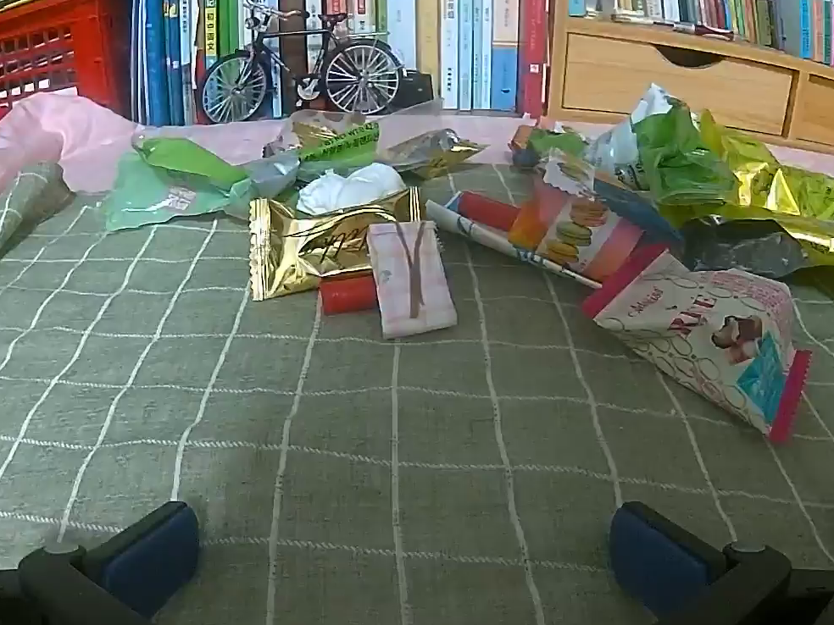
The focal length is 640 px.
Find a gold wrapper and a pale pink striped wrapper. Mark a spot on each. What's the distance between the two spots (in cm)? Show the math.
Gold wrapper: at (312, 244), depth ≈ 23.6 cm
Pale pink striped wrapper: at (414, 282), depth ≈ 22.0 cm
Difference across the image ≈ 4.2 cm
Depth difference = 23.6 - 22.0 = 1.6 cm
Distance = √(difference across the image² + depth difference²) = √(4.2² + 1.6²) = 4.5 cm
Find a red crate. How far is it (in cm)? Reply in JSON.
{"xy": [24, 49], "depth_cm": 41.9}
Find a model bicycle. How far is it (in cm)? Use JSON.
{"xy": [303, 70], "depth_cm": 49.2}
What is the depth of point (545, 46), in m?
0.477
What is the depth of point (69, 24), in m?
0.408
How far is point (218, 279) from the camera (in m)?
0.254
